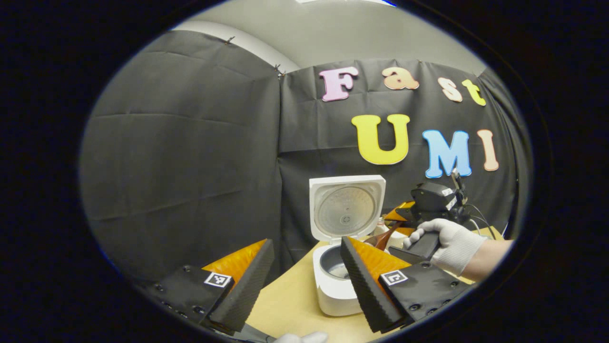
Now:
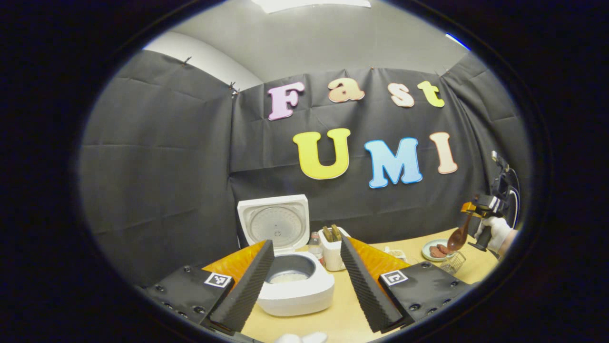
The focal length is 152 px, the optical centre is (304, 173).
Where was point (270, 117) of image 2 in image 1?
[324, 98]
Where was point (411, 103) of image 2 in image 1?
[460, 98]
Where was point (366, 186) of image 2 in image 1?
[422, 176]
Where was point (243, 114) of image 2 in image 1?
[292, 94]
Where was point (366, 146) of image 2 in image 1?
[424, 134]
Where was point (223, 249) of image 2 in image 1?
[263, 235]
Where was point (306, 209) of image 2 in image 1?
[382, 191]
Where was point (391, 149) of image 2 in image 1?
[446, 140]
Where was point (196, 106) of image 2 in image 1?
[244, 82]
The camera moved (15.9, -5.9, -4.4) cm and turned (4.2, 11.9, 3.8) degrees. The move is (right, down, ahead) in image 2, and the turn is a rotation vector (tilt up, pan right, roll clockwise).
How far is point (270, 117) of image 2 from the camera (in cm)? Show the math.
In image 1: (324, 98)
Lens distortion: too large to triangulate
Estimated depth ~ 105.2 cm
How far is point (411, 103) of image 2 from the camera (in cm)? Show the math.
In image 1: (460, 98)
Lens distortion: too large to triangulate
Estimated depth ~ 78.7 cm
